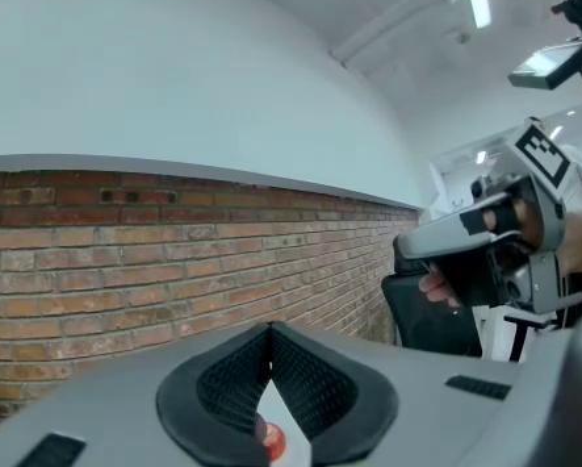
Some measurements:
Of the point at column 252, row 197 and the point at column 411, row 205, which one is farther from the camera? the point at column 411, row 205
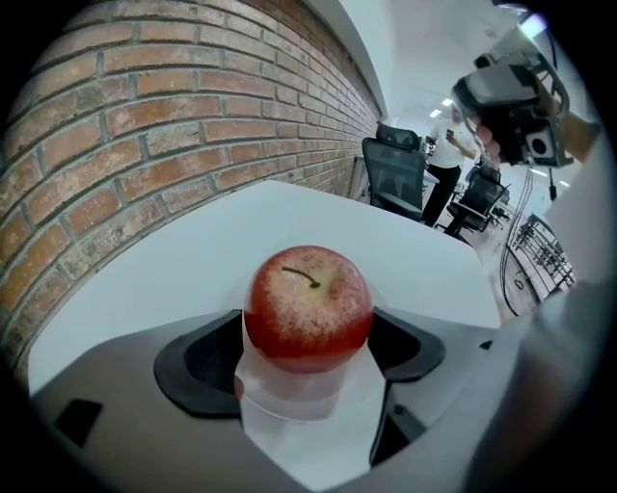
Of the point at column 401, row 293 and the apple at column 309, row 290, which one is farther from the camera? the point at column 401, row 293
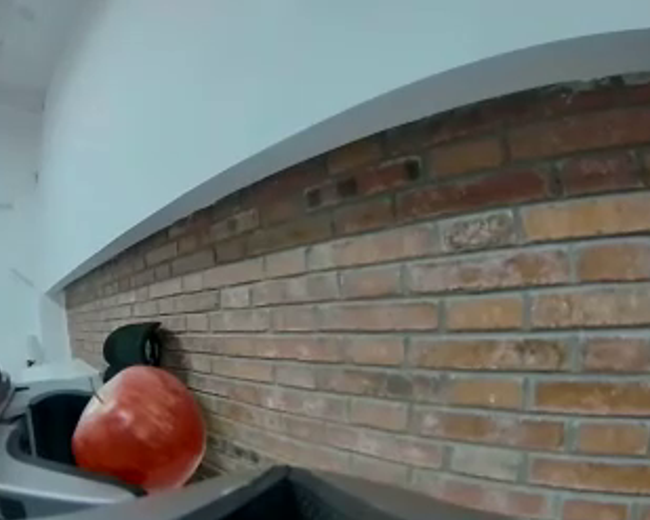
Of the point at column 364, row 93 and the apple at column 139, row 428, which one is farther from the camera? the point at column 364, row 93
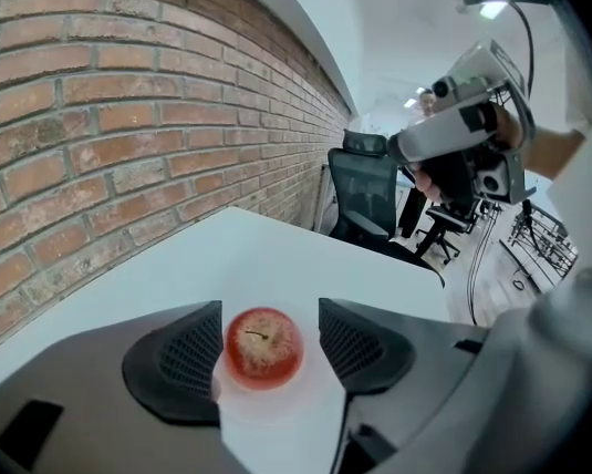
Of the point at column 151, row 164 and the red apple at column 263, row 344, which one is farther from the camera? the point at column 151, row 164
